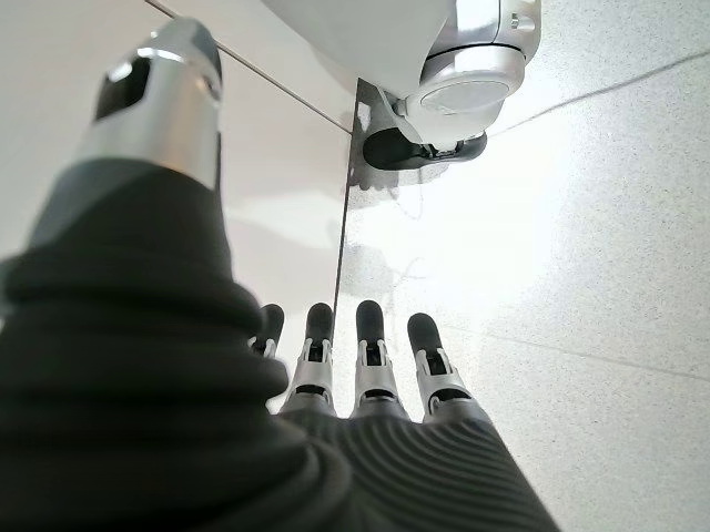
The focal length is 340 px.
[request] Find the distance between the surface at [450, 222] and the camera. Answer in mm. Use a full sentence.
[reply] The photo places the surface at [450, 222] at a depth of 551 millimeters.
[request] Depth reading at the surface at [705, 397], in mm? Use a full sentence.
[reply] The distance between the lens and the surface at [705, 397] is 491 millimeters.
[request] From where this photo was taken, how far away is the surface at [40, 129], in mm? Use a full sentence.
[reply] The range from the camera to the surface at [40, 129] is 133 millimeters.
